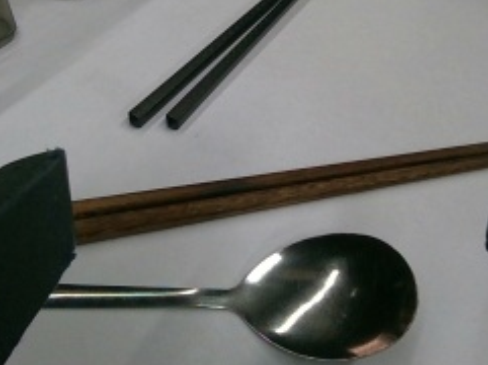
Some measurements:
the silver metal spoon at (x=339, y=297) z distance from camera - 13.4 cm
